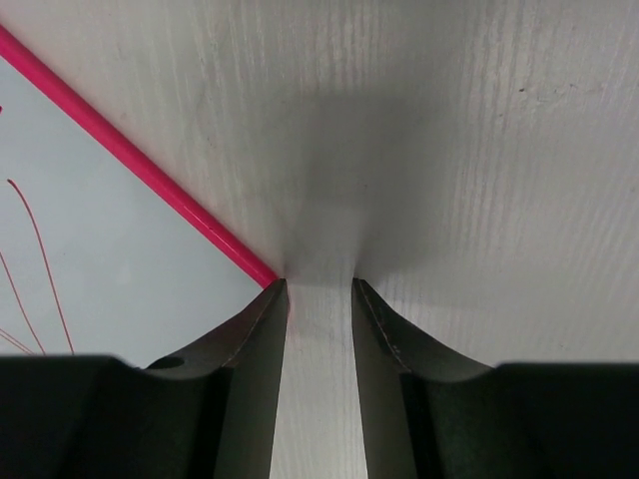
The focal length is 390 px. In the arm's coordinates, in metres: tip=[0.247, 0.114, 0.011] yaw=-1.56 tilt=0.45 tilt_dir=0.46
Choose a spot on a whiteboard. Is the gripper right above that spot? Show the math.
Whiteboard: at (143, 284)
Going straight down, the gripper lands at: (318, 287)
Gap right in the image ≈ -0.078 m
Gap up in the image ≈ -0.009 m
Image right, in the arm's axes = (cos(yaw), sin(yaw)) = (cos(-1.56), sin(-1.56)) = (0.011, -1.000)
Image up, in the arm's axes = (-sin(yaw), cos(yaw)) = (1.000, 0.011)
Move = gap right × image right + gap up × image up = -0.078 × (0.011, -1.000) + (-0.009) × (1.000, 0.011) = (-0.010, 0.078) m
Target = tip + move = (0.247, 0.114) + (-0.010, 0.078) = (0.237, 0.192) m
Length of the move = √((-0.010)² + 0.078²) = 0.079 m
Lined up (within 0.02 m)? 0.079 ≥ 0.02, so no
